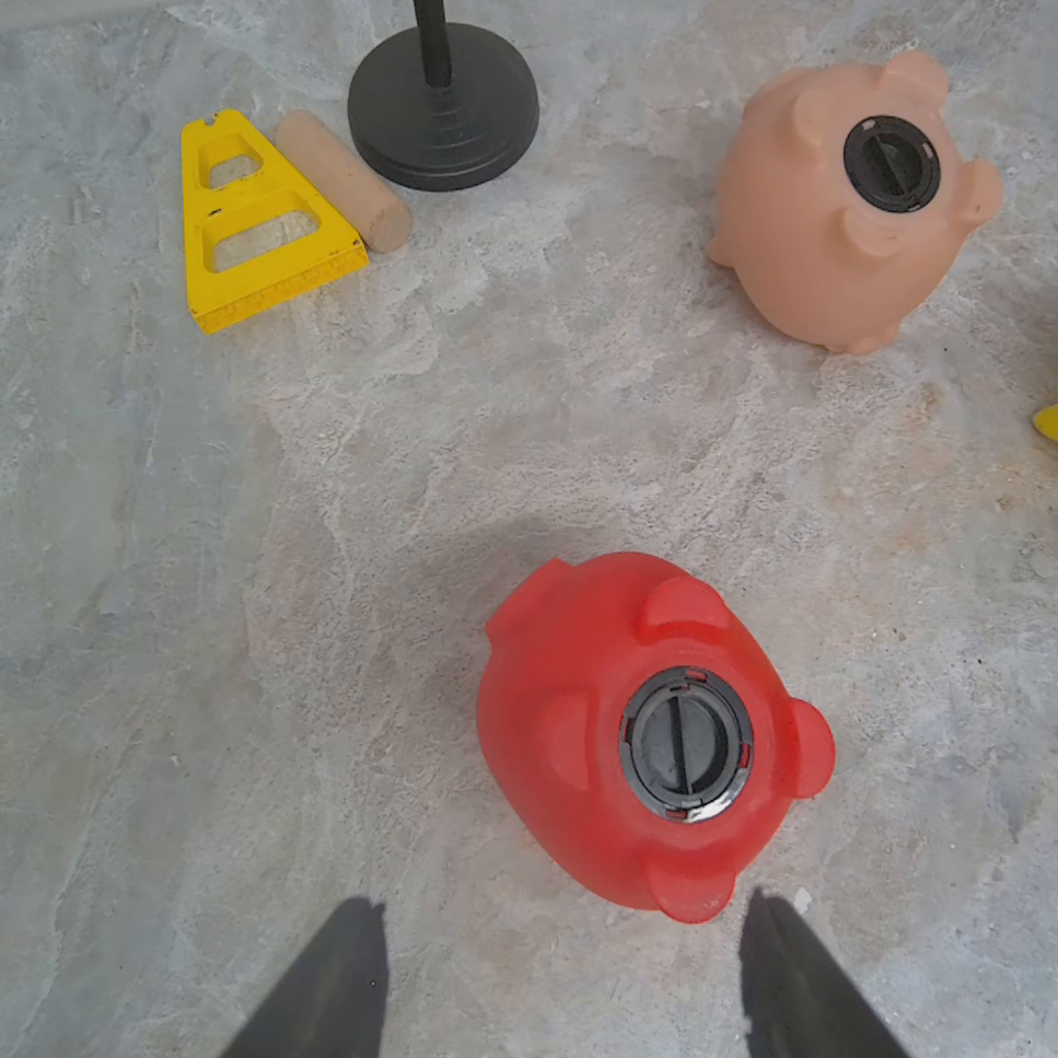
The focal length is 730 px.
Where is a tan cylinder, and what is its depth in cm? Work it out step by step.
Position in the image: (309, 144)
Edge pixels: (285, 115), (403, 244)
Apparent size = sqrt((403 - 285)**2 + (244 - 115)**2) = 175 px
Physical size ~ 10.0 cm
Distance from the camera = focal length * physical size / apparent size = 730 * 10.0 / 175 = 41.7 cm
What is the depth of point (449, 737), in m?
0.315
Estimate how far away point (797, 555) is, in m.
0.343
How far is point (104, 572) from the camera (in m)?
0.339
